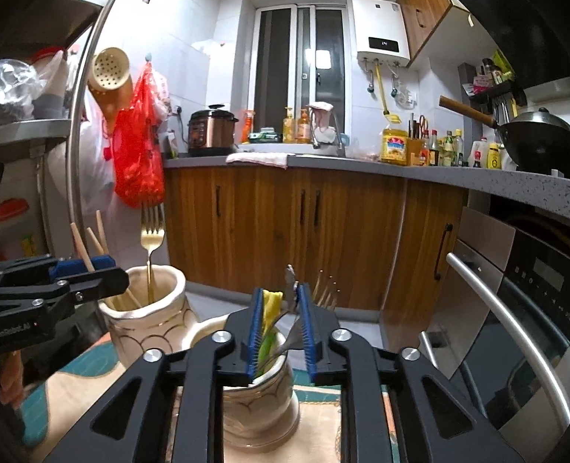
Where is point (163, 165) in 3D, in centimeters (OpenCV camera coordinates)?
(-62.7, -34.6, 103.6)

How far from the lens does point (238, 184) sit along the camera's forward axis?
1.009m

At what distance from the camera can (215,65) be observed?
1.254 meters

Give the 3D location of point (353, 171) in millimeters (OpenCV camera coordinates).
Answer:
(279, -247, 891)

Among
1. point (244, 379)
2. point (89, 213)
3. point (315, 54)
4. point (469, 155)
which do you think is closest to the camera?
point (244, 379)

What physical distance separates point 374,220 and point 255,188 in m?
0.534

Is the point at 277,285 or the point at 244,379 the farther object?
the point at 277,285

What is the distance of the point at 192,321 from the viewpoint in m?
0.172

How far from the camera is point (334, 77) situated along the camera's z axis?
1.400 metres

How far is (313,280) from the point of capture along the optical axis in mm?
1063

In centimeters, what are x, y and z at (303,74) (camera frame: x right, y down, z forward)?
(14.3, -118.4, 142.6)

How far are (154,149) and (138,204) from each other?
0.840 ft

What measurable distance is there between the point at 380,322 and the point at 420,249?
55.4 cm

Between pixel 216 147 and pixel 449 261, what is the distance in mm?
1141

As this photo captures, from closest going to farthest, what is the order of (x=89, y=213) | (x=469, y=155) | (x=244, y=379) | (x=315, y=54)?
(x=244, y=379) < (x=89, y=213) < (x=469, y=155) < (x=315, y=54)

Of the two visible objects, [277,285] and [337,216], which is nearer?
[337,216]

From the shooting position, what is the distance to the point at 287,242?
1.036 m

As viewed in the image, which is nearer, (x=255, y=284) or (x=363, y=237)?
(x=363, y=237)

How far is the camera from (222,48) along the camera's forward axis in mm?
1207

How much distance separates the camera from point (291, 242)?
3.387 ft

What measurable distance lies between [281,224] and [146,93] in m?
0.905

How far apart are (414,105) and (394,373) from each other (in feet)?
5.349

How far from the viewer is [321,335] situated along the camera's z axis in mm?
80
